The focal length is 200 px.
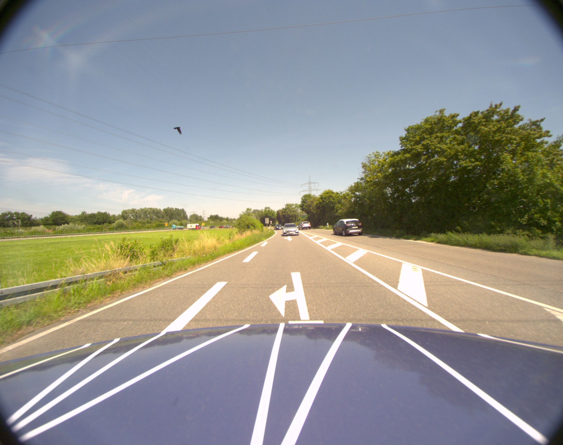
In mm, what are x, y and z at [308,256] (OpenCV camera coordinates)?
(1280, 1542, 9676)

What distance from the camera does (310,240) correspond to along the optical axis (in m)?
17.4

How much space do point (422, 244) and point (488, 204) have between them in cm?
370

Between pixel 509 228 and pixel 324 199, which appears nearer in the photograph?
pixel 509 228

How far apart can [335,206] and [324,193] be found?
5380 millimetres

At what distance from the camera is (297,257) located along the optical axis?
9.53 m

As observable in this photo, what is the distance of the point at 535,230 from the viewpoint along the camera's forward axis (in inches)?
346

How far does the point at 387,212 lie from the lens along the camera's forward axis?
18970mm

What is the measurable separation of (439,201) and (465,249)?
5.02 meters

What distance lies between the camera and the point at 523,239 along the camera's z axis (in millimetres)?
8840

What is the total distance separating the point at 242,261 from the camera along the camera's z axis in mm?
8830

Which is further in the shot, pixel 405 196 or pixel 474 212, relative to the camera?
pixel 405 196

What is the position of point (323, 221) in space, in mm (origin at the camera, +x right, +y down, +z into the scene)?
(8540, -741, 41060)

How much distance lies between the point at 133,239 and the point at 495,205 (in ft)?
189

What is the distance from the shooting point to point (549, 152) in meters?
9.64

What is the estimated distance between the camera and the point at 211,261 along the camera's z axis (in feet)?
28.1

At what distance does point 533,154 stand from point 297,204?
189ft

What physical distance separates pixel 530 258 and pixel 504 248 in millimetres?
770

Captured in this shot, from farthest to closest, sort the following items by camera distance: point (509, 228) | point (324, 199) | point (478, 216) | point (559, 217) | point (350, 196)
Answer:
point (324, 199), point (350, 196), point (478, 216), point (509, 228), point (559, 217)

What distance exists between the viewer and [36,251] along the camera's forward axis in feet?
88.5

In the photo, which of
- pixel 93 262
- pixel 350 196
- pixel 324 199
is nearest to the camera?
pixel 93 262

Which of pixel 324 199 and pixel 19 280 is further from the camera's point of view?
pixel 324 199

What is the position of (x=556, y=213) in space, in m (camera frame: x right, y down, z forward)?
(11.31, -0.45, 8.17)
